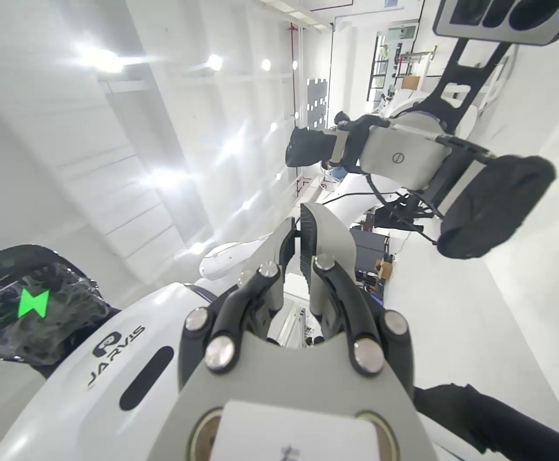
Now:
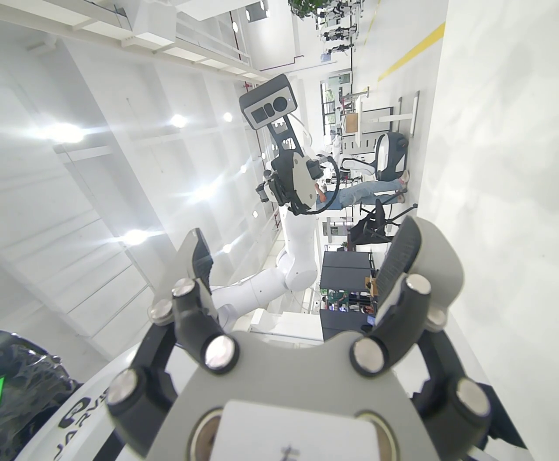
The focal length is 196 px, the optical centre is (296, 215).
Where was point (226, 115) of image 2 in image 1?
[264, 62]
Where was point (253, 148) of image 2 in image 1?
[287, 105]
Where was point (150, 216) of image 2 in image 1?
[179, 160]
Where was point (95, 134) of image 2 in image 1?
[133, 66]
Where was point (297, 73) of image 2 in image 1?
[352, 18]
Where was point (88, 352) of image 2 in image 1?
[121, 271]
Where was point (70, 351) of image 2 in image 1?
[106, 267]
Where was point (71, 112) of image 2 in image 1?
[112, 38]
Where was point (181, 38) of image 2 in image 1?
out of view
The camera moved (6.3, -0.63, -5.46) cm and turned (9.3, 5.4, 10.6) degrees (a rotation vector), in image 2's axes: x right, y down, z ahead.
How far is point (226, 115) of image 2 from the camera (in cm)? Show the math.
Same point in image 1: (264, 62)
Lens distortion: small
With the camera's turn undone = (264, 62) rotated by (-9.3, -5.4, -10.6) degrees = (226, 114)
Parallax in y = 114 - 115 = -1 px, too small to triangulate
Estimated depth ≈ 560.0 cm
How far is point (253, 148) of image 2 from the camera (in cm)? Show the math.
Same point in image 1: (287, 105)
Lens distortion: small
With the camera's turn undone = (287, 105) rotated by (-9.3, -5.4, -10.6) degrees = (254, 147)
Parallax in x = 254 - 253 = 1 px, too small to triangulate
Estimated depth ≈ 653.9 cm
